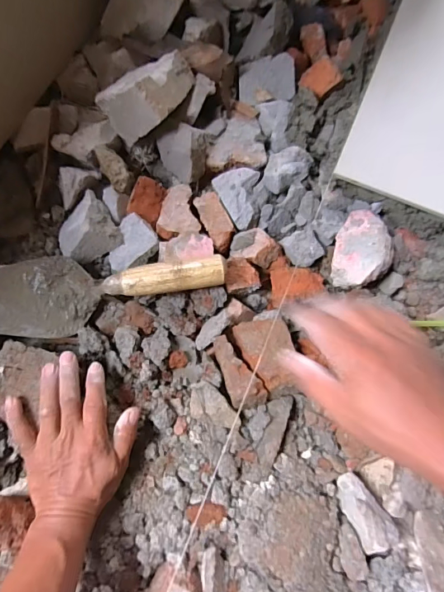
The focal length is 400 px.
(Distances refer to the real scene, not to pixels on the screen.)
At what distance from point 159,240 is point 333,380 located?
0.282m

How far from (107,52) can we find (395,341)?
0.506 m

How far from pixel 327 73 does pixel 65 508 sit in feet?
1.912

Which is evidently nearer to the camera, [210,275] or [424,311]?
[210,275]

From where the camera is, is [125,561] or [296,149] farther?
[296,149]

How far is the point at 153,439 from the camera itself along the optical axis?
434mm

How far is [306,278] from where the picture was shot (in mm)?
474

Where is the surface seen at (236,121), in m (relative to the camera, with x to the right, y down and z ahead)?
(0.020, -0.231, 0.527)

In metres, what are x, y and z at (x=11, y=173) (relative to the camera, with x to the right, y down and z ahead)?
(-0.266, -0.155, 0.504)

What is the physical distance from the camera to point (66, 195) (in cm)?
48.6

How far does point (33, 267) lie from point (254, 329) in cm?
25.5

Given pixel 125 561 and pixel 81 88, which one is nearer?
pixel 125 561

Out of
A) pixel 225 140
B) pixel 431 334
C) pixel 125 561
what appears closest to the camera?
pixel 125 561

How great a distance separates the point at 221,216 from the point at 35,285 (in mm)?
229

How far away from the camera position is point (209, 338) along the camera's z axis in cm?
44.4

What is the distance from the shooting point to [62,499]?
375 mm

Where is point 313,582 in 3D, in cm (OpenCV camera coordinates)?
(8.7, 27.4, 38.1)

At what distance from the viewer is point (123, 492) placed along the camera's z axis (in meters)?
0.422

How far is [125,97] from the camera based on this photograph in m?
0.444

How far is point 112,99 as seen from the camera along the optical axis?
0.452 meters

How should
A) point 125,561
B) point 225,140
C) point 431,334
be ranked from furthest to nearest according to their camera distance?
point 225,140
point 431,334
point 125,561

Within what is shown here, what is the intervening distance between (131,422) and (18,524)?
0.448ft

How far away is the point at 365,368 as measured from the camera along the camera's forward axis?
26.4cm
